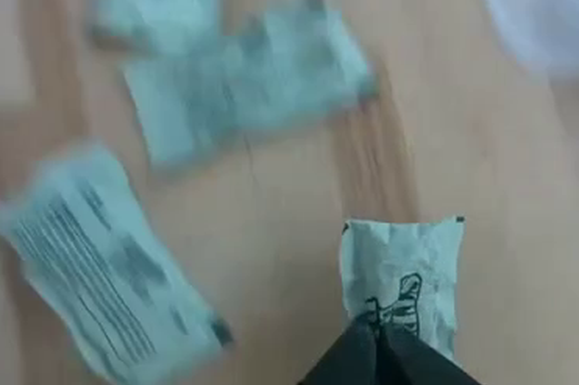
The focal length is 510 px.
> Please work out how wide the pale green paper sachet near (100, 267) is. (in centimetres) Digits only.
2.7
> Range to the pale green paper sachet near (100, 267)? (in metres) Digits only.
0.115
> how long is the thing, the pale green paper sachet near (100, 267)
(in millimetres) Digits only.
58
